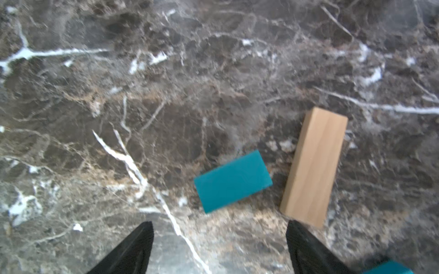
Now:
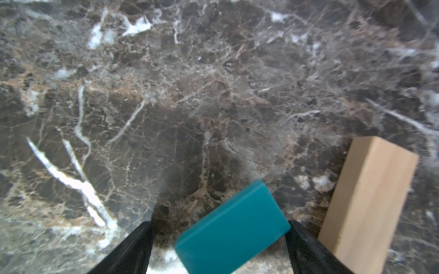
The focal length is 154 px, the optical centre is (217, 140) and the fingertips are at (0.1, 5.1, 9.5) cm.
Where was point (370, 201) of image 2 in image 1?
[316, 150]
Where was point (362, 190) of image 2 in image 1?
[309, 143]
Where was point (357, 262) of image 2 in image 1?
[309, 195]
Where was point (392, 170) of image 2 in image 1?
[329, 128]
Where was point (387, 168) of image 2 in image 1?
[325, 127]
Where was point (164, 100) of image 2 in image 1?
[176, 100]
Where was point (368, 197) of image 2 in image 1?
[314, 148]
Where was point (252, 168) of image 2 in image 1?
[236, 139]
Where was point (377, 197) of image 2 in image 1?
[320, 148]
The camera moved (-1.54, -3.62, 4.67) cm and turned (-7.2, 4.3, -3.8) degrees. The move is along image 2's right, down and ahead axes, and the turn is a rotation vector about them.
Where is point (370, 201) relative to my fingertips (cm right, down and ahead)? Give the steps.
Match in image 1: (316, 150)
Lens distortion: small
Without the rotation = (316, 150) rotated by (7.2, -4.3, 3.8) degrees = (300, 136)
Parallax in x = 300 - 370 = -70 px
Pixels from centre = 300 - 217 = 83 px
Depth = (focal length · move right - pixels from centre · move ahead) / parallax = (154 · (-1.54) - 83 · 4.67) / (-70) = (-237.16 - 387.61) / (-70) = -624.77 / (-70) = 8.9 cm
Right of the camera ≈ 8.9 cm
Down from the camera ≈ 3.3 cm
Offset = (right, down, depth) - fingertips = (8.9, 3.3, 8.9) - (0.1, 5.1, 9.5) = (8.8, -1.8, -0.6) cm
If I closed now, would that point be between the fingertips? no
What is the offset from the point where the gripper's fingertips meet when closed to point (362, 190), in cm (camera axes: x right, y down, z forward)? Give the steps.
Match in image 1: (309, 143)
Lens distortion: small
Without the rotation = (309, 143) rotated by (7.2, -4.3, 3.8) degrees = (294, 129)
Parallax in x = 294 - 362 = -68 px
Pixels from centre = 294 - 217 = 77 px
Depth = (focal length · move right - pixels from centre · move ahead) / parallax = (154 · (-1.54) - 77 · 4.67) / (-68) = (-237.16 - 359.59) / (-68) = -596.75 / (-68) = 8.8 cm
Right of the camera ≈ 8.3 cm
Down from the camera ≈ 2.6 cm
Offset = (right, down, depth) - fingertips = (8.3, 2.6, 8.8) - (0.1, 5.1, 9.5) = (8.2, -2.5, -0.7) cm
If I closed now, would that point be between the fingertips? no
